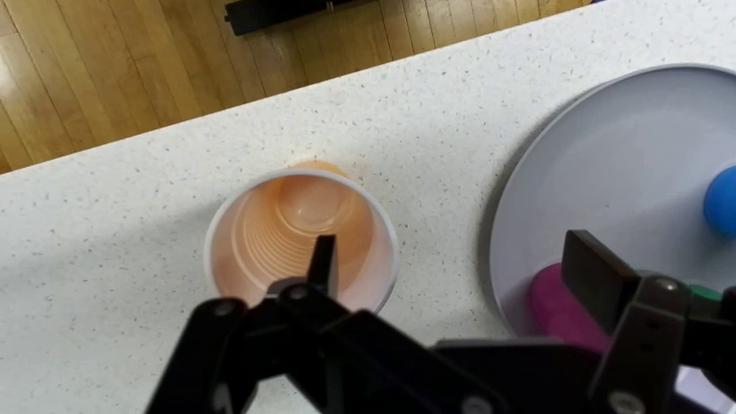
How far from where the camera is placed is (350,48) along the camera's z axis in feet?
3.63

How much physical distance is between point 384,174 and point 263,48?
2.987ft

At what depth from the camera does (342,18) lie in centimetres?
108.4

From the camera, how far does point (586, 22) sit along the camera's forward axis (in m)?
0.30

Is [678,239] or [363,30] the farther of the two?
[363,30]

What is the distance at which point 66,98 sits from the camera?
1086mm

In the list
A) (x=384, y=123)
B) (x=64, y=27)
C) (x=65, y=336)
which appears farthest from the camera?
(x=64, y=27)

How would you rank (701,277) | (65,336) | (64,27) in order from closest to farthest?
1. (65,336)
2. (701,277)
3. (64,27)

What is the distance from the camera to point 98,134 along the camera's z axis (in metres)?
1.12

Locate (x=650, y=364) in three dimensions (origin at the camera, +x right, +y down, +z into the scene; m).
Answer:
(0.051, 0.030, 0.077)

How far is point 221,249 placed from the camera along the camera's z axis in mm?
207

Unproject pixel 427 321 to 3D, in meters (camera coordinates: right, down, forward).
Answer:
(0.046, 0.099, 0.350)

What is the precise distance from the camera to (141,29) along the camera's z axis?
1.06m

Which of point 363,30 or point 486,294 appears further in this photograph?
point 363,30

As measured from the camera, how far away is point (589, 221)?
0.33 m

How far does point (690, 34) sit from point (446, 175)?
0.20 meters

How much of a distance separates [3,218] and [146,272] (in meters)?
0.10

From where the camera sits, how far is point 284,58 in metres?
1.10

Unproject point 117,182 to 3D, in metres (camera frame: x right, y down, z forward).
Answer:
(-0.182, -0.014, 0.301)

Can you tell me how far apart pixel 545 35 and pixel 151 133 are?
286mm

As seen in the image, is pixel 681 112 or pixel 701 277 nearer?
pixel 681 112

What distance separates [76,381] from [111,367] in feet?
0.10

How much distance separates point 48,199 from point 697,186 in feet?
1.61
